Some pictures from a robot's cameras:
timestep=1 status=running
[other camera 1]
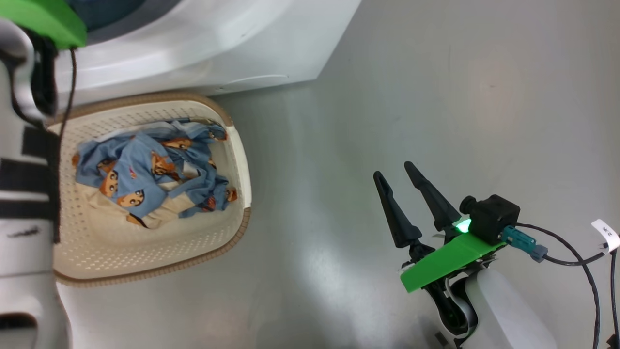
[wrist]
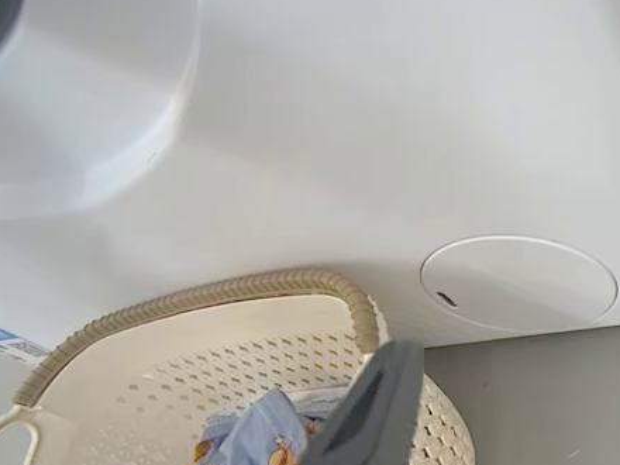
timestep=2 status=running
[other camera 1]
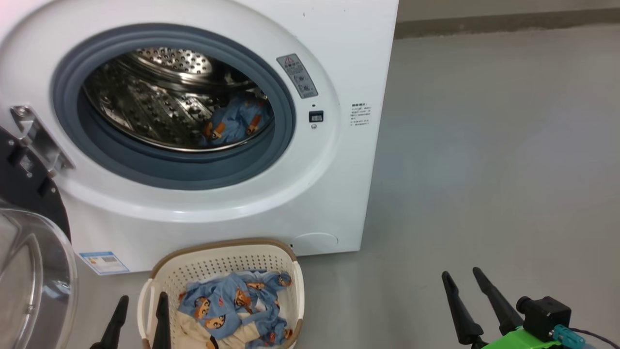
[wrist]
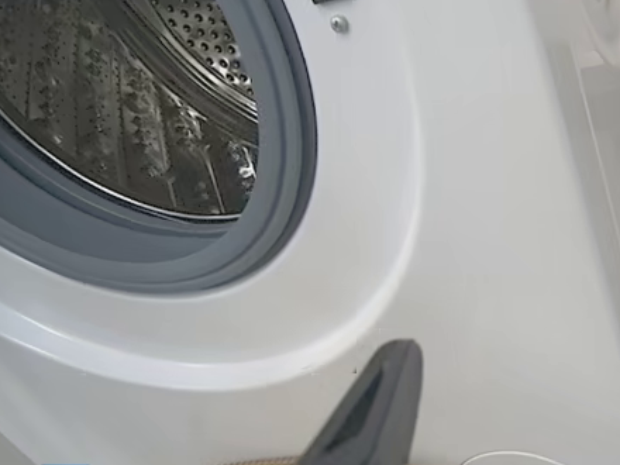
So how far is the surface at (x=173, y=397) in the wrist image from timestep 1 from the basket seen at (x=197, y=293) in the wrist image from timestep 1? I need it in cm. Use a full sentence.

The vector from the surface at (x=173, y=397) in the wrist image from timestep 1 to the basket seen at (x=197, y=293) in the wrist image from timestep 1 has a length of 12.8 cm.

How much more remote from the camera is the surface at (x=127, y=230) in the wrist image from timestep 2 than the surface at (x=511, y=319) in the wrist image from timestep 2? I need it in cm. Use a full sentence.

The range offset of the surface at (x=127, y=230) in the wrist image from timestep 2 beyond the surface at (x=511, y=319) in the wrist image from timestep 2 is 17.9 cm.

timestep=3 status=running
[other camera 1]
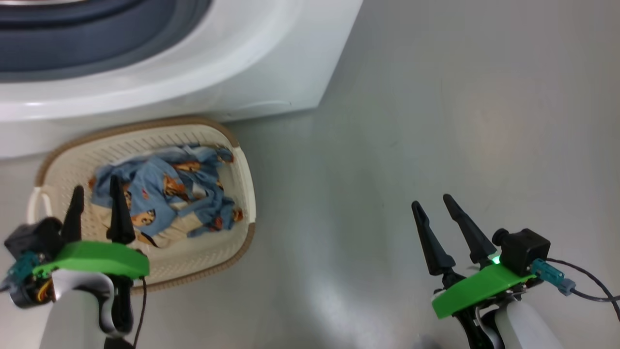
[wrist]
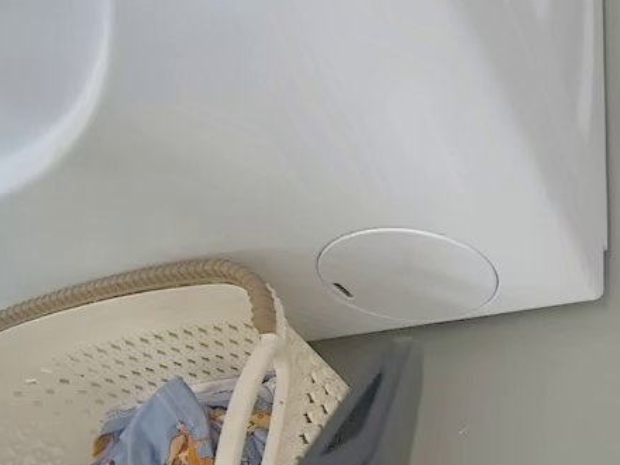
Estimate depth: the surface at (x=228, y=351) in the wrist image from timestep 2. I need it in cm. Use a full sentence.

From the lens, the surface at (x=228, y=351) in the wrist image from timestep 2 is about 54.9 cm away.

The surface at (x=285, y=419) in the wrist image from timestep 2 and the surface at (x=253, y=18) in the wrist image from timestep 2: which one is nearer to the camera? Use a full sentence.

Between the surface at (x=285, y=419) in the wrist image from timestep 2 and the surface at (x=253, y=18) in the wrist image from timestep 2, the lens is nearest to the surface at (x=253, y=18) in the wrist image from timestep 2.

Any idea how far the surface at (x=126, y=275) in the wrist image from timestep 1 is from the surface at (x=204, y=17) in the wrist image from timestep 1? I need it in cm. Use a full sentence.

The Euclidean distance from the surface at (x=126, y=275) in the wrist image from timestep 1 to the surface at (x=204, y=17) in the wrist image from timestep 1 measures 23.9 cm.

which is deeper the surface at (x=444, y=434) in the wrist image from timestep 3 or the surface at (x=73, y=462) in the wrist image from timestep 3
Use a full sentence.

Of the surface at (x=444, y=434) in the wrist image from timestep 3 and the surface at (x=73, y=462) in the wrist image from timestep 3, the more distant from the viewpoint is the surface at (x=73, y=462) in the wrist image from timestep 3.

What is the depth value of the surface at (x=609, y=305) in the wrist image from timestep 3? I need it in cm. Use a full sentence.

The camera is separated from the surface at (x=609, y=305) in the wrist image from timestep 3 by 41.9 cm.

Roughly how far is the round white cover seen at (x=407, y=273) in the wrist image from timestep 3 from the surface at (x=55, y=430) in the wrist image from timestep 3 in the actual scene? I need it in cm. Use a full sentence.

The straight-line distance between the round white cover seen at (x=407, y=273) in the wrist image from timestep 3 and the surface at (x=55, y=430) in the wrist image from timestep 3 is 31.0 cm.

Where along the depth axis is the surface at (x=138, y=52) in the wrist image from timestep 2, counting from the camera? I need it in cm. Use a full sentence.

From the lens, the surface at (x=138, y=52) in the wrist image from timestep 2 is about 79.8 cm away.

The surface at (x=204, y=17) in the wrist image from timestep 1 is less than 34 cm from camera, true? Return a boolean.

true

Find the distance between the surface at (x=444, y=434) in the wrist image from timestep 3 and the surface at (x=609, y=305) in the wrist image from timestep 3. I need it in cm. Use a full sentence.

The surface at (x=444, y=434) in the wrist image from timestep 3 and the surface at (x=609, y=305) in the wrist image from timestep 3 are 13.7 cm apart.

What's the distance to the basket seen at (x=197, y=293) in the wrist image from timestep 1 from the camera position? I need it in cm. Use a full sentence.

From where the picture was taken, the basket seen at (x=197, y=293) in the wrist image from timestep 1 is about 44.8 cm away.

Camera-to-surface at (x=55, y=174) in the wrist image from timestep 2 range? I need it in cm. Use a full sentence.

The surface at (x=55, y=174) in the wrist image from timestep 2 has a depth from the camera of 61.8 cm.

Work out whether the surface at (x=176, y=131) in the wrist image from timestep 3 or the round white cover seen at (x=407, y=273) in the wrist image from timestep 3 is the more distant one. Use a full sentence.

Comparing how far the surface at (x=176, y=131) in the wrist image from timestep 3 and the round white cover seen at (x=407, y=273) in the wrist image from timestep 3 are from the camera, the farther is the round white cover seen at (x=407, y=273) in the wrist image from timestep 3.

